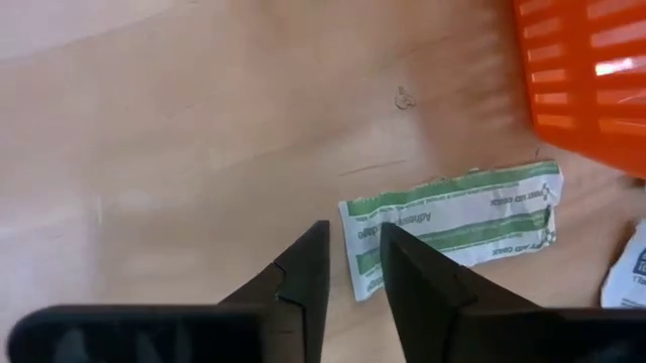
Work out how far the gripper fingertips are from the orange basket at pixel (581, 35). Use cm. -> 8.2
